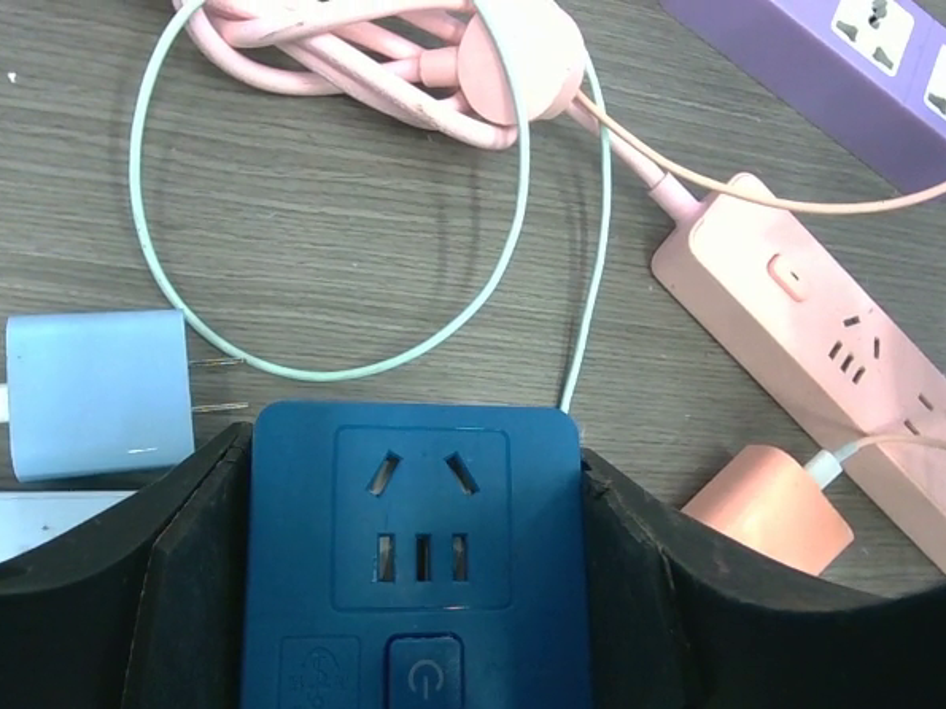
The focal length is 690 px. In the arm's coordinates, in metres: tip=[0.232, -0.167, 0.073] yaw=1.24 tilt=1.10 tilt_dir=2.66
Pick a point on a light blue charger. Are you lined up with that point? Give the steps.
Light blue charger: pixel (96, 395)
Spot straight below the gripper: (422, 467)
Offset right in the image ≈ -0.072 m
Offset up in the image ≈ 0.019 m
Image right, in the arm's axes = (cos(yaw), sin(yaw)) = (cos(1.24), sin(1.24)) = (0.325, 0.946)
Image up, in the arm's axes = (-sin(yaw), cos(yaw)) = (-0.946, 0.325)
Move = offset right × image right + offset up × image up = -0.072 × (0.325, 0.946) + 0.019 × (-0.946, 0.325) = (-0.041, -0.062) m
New position = tip + move = (0.232, -0.167) + (-0.041, -0.062) = (0.191, -0.229) m
Distance to move = √((-0.041)² + (-0.062)²) = 0.074 m
Lined up (within 0.02 m)? 0.074 ≥ 0.02, so no
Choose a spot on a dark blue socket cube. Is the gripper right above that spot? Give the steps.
Dark blue socket cube: pixel (415, 573)
Spot straight below the gripper: (422, 467)
Offset right in the image ≈ -0.010 m
Offset up in the image ≈ -0.020 m
Image right, in the arm's axes = (cos(yaw), sin(yaw)) = (cos(1.24), sin(1.24)) = (0.325, 0.946)
Image up, in the arm's axes = (-sin(yaw), cos(yaw)) = (-0.946, 0.325)
Move = offset right × image right + offset up × image up = -0.010 × (0.325, 0.946) + (-0.020) × (-0.946, 0.325) = (0.016, -0.016) m
New position = tip + move = (0.232, -0.167) + (0.016, -0.016) = (0.248, -0.183) m
Distance to move = √(0.016² + (-0.016)²) = 0.023 m
Lined up (within 0.02 m)? 0.023 ≥ 0.02, so no
